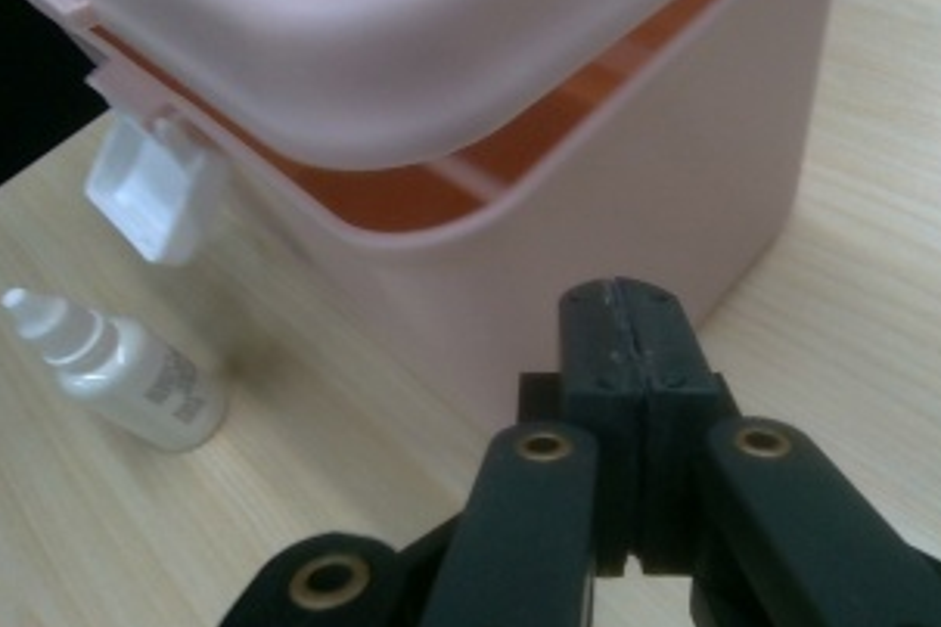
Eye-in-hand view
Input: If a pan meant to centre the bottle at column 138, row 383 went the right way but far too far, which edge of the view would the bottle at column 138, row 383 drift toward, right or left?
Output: Right
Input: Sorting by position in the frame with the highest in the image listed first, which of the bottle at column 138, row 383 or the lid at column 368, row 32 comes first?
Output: The lid
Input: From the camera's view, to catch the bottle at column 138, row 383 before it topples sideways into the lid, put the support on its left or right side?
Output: Right
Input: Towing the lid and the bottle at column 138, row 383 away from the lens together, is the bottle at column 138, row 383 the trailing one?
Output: No
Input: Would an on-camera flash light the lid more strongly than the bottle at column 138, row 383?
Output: Yes
